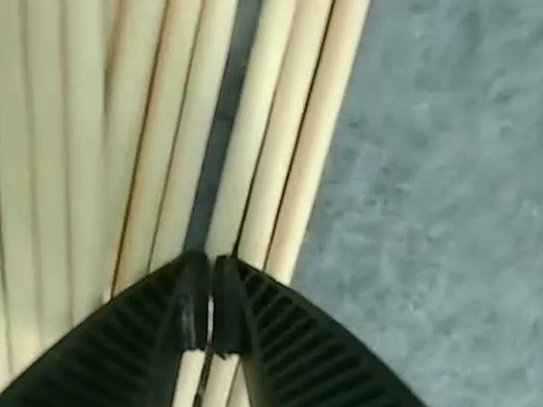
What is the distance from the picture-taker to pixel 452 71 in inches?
4.34

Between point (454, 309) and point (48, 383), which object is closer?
point (48, 383)

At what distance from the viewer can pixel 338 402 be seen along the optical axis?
0.295ft

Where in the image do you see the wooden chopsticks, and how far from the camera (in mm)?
(75, 76), 97 mm

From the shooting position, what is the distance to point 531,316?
0.451 feet

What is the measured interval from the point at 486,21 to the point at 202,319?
7.4 centimetres

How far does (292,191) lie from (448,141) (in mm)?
31

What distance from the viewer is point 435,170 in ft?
0.389

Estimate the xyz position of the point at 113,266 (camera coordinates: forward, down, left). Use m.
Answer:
(0.118, 0.012, 0.030)

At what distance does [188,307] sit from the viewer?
10.7cm

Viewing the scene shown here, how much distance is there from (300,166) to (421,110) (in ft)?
0.080

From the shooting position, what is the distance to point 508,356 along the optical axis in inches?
5.58

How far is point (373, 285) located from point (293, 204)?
27 millimetres

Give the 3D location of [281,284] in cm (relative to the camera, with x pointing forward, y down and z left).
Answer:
(11.0, 1.4, -0.2)

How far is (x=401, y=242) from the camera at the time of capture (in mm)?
125

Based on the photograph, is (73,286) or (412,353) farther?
(412,353)

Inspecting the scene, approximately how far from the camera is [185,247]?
0.120m

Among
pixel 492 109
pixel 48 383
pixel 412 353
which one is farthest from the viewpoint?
pixel 412 353
